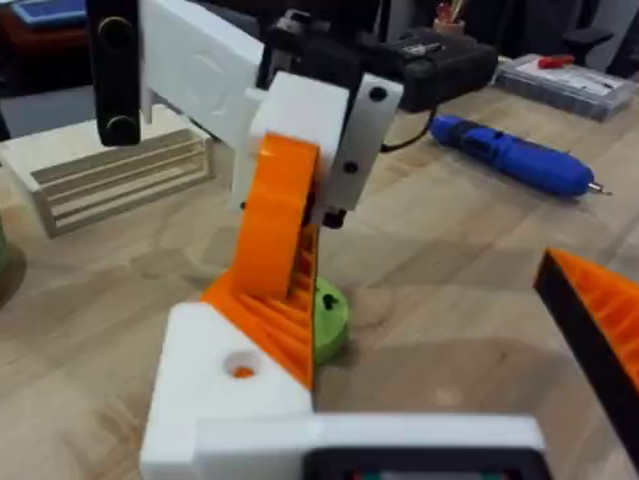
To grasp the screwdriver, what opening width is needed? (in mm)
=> about 44 mm
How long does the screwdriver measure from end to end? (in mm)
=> about 216 mm
